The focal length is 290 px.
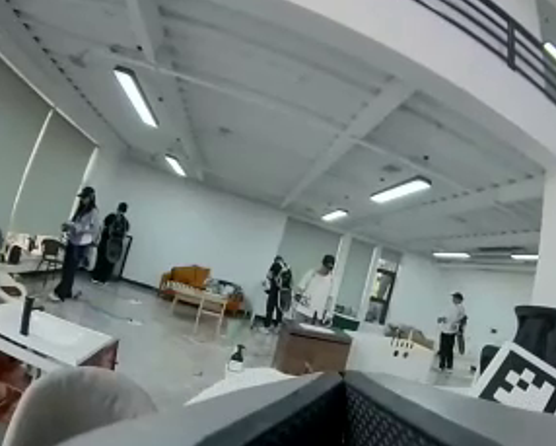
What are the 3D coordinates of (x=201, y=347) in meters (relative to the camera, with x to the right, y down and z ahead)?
(-1.036, 1.603, 3.691)

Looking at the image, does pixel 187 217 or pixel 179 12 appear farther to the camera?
pixel 187 217

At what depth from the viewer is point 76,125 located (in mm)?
4468

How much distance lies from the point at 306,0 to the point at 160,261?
466.2 centimetres

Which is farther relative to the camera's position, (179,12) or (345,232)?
(345,232)

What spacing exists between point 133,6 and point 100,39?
117.5 cm

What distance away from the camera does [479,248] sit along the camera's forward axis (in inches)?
159.64

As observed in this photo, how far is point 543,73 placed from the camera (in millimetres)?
1829

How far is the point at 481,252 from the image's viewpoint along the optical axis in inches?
158.75

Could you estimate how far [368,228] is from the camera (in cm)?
456.5

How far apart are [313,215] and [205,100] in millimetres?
2461

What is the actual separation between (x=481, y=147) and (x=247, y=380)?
269.0 centimetres

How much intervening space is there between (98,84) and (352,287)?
4.74m

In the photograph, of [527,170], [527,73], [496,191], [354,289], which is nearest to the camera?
[527,73]

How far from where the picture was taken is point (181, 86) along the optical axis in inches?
120.92

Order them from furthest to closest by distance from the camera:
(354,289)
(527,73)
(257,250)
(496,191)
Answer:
(257,250)
(354,289)
(496,191)
(527,73)

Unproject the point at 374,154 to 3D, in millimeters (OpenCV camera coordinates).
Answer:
(1103, -808, 3245)

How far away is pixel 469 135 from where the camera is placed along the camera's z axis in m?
2.18

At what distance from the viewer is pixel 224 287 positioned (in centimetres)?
499.3

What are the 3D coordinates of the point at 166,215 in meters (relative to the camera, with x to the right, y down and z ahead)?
(-1.956, -0.138, 5.137)

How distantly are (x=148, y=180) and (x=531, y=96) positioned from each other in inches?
217.15

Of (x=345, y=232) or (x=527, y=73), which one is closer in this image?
(x=527, y=73)

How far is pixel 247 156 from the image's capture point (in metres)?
4.61
